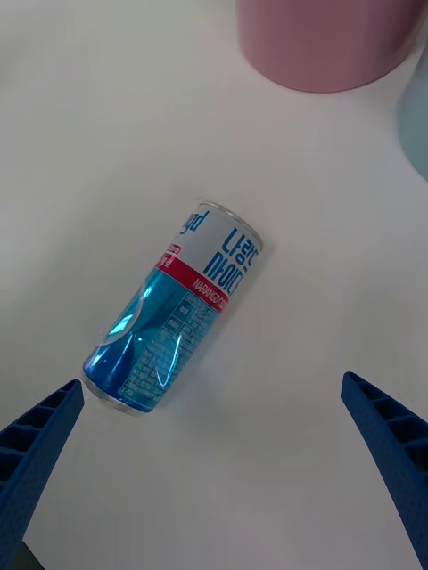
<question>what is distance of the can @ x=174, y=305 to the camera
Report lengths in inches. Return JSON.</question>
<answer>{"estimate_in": 8.0}</answer>
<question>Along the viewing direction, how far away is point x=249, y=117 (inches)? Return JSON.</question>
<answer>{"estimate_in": 11.2}</answer>
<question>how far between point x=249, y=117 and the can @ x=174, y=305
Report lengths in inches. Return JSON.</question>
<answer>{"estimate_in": 7.0}</answer>
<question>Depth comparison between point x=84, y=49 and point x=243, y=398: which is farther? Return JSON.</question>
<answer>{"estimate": "point x=84, y=49"}</answer>
